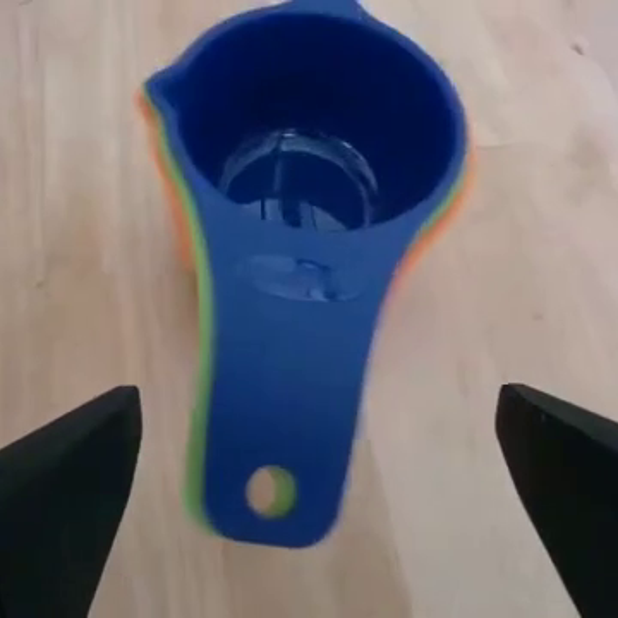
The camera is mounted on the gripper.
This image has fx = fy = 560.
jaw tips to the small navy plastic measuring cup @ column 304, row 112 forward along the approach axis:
0.082 m
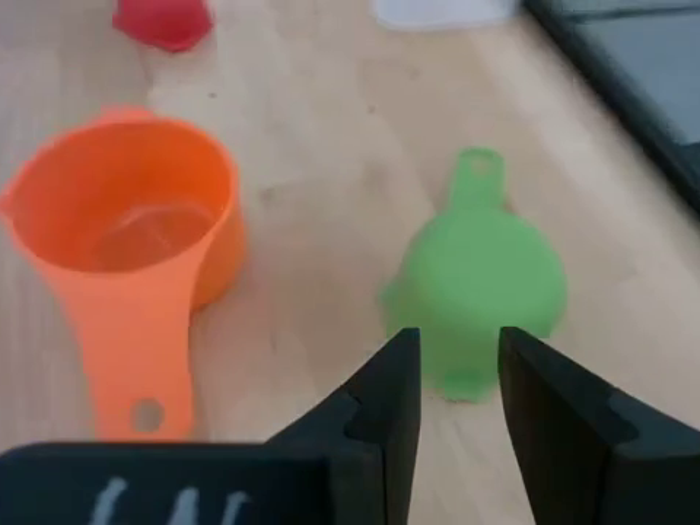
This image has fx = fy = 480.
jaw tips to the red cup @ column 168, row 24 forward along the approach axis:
0.236 m
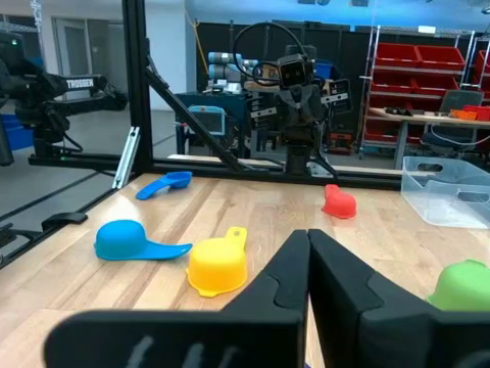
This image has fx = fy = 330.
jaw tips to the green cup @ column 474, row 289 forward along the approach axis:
0.173 m
